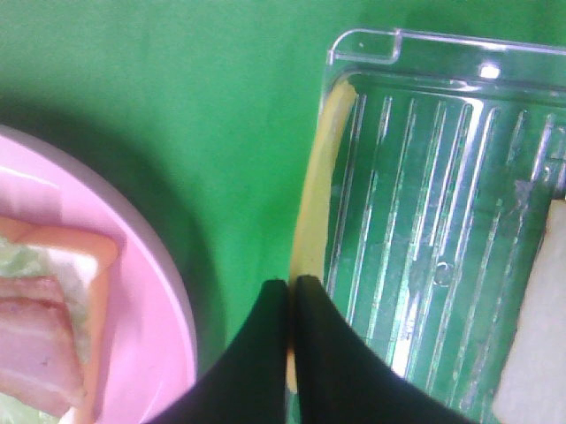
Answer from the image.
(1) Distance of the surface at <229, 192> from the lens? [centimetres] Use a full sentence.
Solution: As far as I can tell, the surface at <229, 192> is 20.3 cm from the camera.
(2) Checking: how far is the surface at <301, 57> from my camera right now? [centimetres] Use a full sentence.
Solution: The surface at <301, 57> lies at roughly 18.7 cm from the camera.
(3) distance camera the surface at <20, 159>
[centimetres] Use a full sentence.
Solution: The distance between the lens and the surface at <20, 159> is 19.3 cm.
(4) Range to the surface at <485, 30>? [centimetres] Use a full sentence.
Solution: Measured from the camera, the surface at <485, 30> is 18.0 cm away.
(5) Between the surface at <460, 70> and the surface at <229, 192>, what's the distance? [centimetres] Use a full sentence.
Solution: The distance separating the surface at <460, 70> and the surface at <229, 192> is roughly 11.1 cm.
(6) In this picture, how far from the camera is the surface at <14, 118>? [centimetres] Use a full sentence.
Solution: From where the picture was taken, the surface at <14, 118> is about 20.0 cm away.
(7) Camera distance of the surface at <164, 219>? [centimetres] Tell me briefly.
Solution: The scene depth at the surface at <164, 219> is 20.8 cm.
